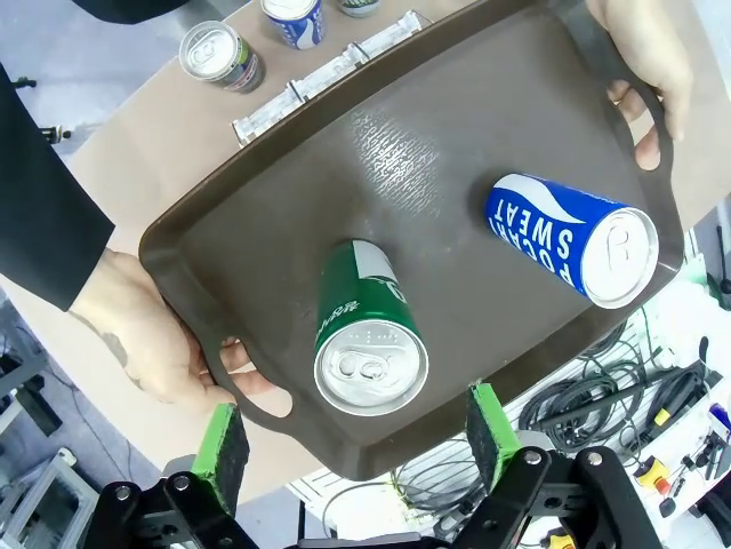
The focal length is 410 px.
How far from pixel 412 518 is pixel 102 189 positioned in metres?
0.890

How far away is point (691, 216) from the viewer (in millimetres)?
522

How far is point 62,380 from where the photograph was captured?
5.097 ft

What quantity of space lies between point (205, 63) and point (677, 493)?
1.492 m

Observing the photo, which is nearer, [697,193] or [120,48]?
[697,193]

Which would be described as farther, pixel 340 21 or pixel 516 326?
pixel 340 21

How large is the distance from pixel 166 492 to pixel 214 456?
2.1 cm

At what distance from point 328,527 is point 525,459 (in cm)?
91.8

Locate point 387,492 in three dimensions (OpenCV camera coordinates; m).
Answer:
(0.051, 0.459, 0.811)

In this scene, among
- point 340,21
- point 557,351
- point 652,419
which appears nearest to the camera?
point 557,351

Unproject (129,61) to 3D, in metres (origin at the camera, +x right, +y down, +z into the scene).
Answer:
(-0.821, -0.761, 1.142)

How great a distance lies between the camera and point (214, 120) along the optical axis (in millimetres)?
439

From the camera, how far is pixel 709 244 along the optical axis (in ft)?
4.900

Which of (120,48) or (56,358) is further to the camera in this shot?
(120,48)

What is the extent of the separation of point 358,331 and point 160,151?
1.288ft

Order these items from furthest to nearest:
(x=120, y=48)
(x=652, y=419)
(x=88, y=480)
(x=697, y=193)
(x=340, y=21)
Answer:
1. (x=88, y=480)
2. (x=120, y=48)
3. (x=652, y=419)
4. (x=697, y=193)
5. (x=340, y=21)

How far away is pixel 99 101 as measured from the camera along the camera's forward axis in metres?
1.176

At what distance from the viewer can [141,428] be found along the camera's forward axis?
58.1cm

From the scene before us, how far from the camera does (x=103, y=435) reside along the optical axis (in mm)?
1666

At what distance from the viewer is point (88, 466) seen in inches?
67.94

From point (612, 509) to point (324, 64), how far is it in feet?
1.493

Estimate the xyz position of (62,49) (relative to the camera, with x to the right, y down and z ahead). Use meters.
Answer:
(-1.140, -0.864, 1.079)

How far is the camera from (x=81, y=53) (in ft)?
3.608
